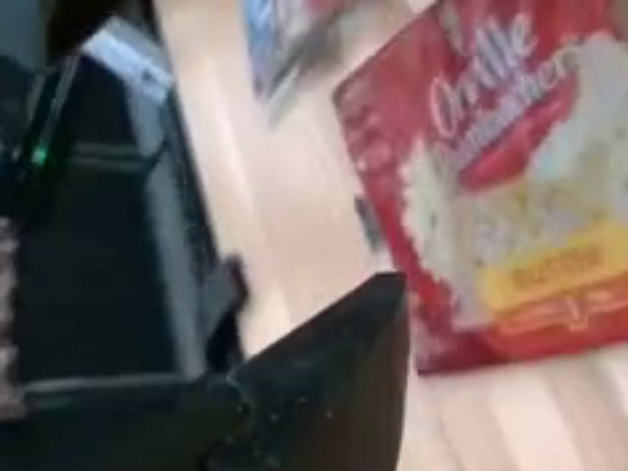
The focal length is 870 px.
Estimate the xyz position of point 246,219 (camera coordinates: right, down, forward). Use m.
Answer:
(-0.031, -0.009, 0.435)

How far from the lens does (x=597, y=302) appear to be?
20.8cm

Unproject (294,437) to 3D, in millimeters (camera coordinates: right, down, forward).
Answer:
(-1, 15, 67)

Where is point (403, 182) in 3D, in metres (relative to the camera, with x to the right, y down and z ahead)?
(0.029, -0.017, 0.272)

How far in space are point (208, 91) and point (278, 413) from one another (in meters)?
0.427

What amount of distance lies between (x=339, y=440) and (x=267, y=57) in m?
0.346

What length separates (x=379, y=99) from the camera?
0.278m

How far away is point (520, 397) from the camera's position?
25.6 centimetres

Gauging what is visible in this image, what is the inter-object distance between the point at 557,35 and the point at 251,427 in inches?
6.36

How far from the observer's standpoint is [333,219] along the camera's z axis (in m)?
0.357

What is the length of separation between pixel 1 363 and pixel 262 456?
2468mm

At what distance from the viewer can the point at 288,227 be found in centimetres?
39.3

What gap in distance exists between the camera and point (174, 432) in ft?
0.228

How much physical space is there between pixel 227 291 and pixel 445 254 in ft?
0.630

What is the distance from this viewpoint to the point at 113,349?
2.579 meters

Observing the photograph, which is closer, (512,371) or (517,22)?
(517,22)

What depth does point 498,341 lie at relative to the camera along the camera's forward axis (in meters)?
0.246

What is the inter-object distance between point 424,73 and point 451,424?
115mm

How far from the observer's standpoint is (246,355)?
42.9cm
